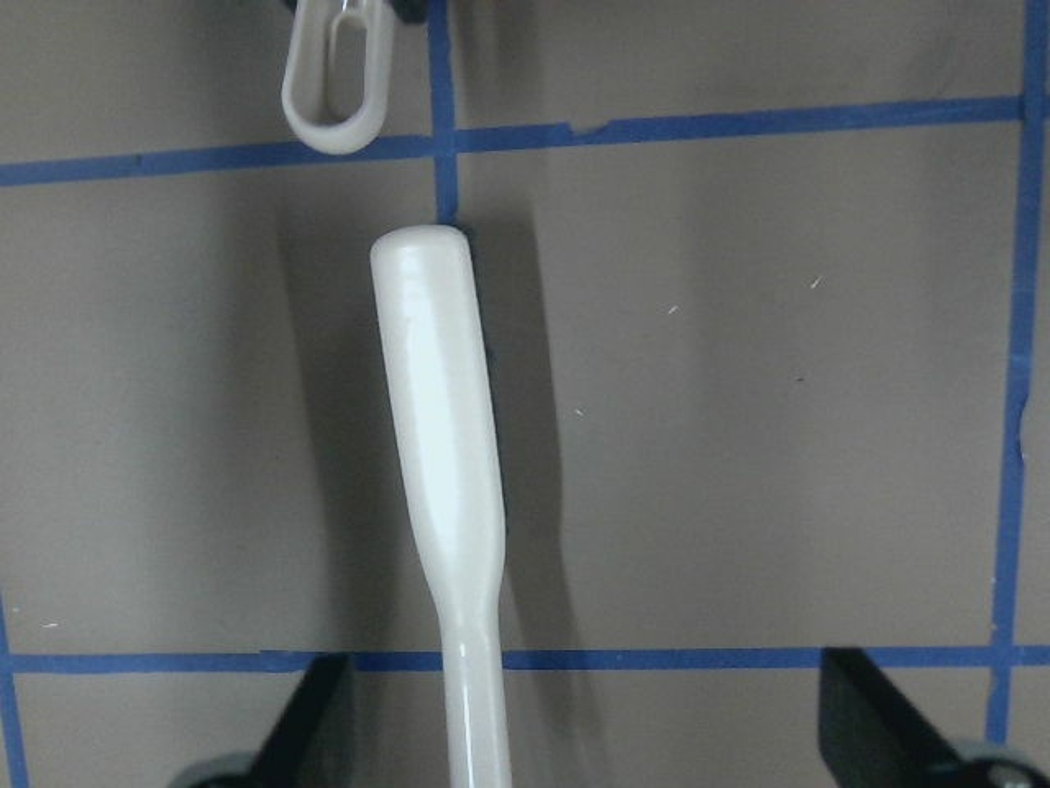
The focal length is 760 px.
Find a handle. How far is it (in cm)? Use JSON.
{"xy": [420, 263], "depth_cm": 28.2}
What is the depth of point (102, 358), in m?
0.356
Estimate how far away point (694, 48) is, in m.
0.317
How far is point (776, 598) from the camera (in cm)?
34.9
